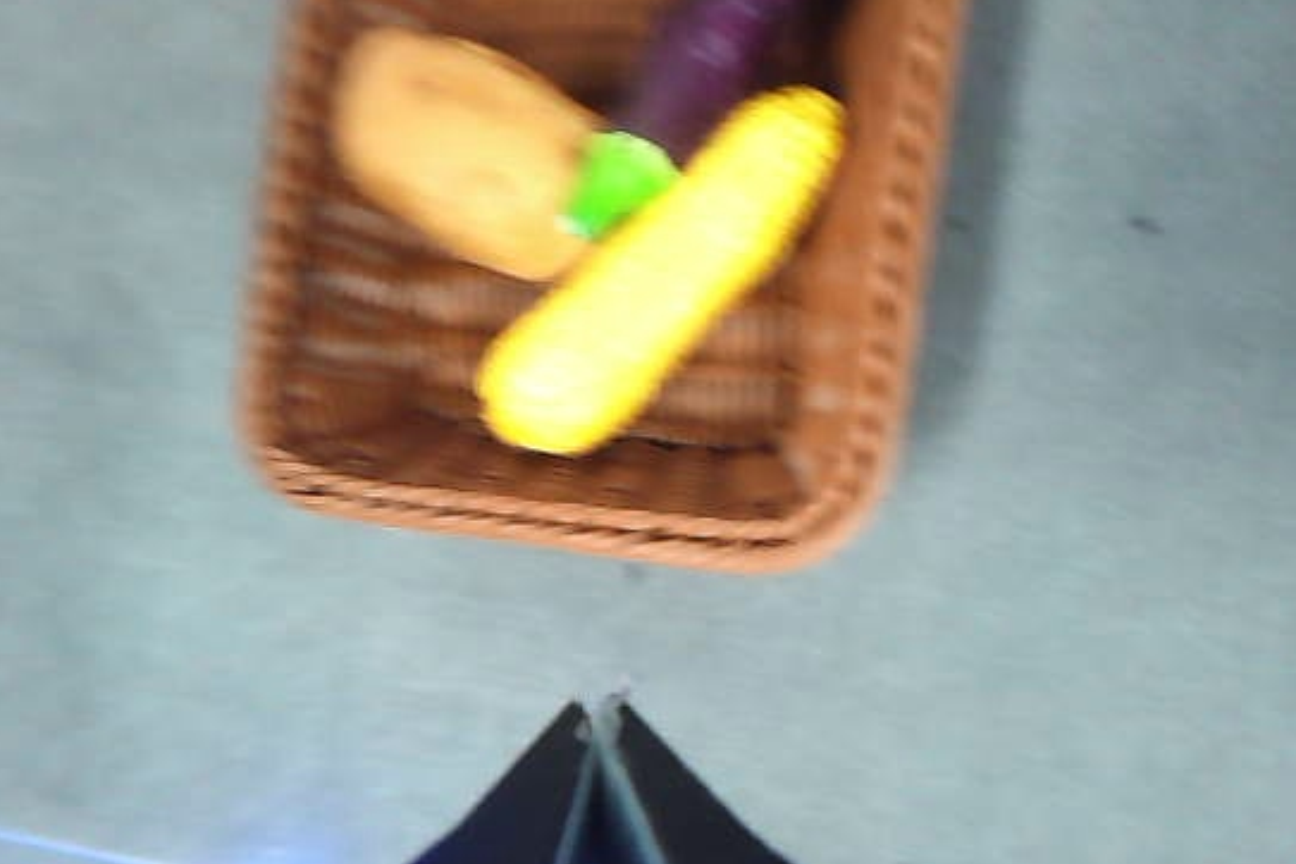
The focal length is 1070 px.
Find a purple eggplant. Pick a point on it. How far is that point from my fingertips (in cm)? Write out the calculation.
Where the fingertips would meet: pixel (609, 724), depth ≈ 13.4 cm
Purple eggplant: pixel (724, 29), depth ≈ 29.0 cm
Forward = object depth - fingertip depth = 29.0 - 13.4 = 15.6 cm
Right of the fingertips ≈ 3.1 cm
Down from the fingertips ≈ -15.7 cm
Distance = √(forward² + right² + down²) = √(15.6² + 3.1² + (-15.7)²) = 22.3 cm
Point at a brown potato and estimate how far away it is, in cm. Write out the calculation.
Position in the image: (454, 149)
Edge pixels: (425, 231), (511, 61)
Size in pixels = √((511 - 425)² + (231 - 61)²) = 191 px
Actual size ≈ 5.2 cm
Distance from the camera = focal length × actual size / size in pixels = 1070 × 5.2 / 191 = 29.1 cm
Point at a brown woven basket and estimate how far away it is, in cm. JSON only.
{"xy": [879, 282], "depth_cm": 27.3}
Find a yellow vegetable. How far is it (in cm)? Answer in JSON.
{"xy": [664, 270], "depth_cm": 30.1}
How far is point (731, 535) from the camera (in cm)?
28.3
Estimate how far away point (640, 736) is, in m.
0.12
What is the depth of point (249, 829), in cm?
38.9
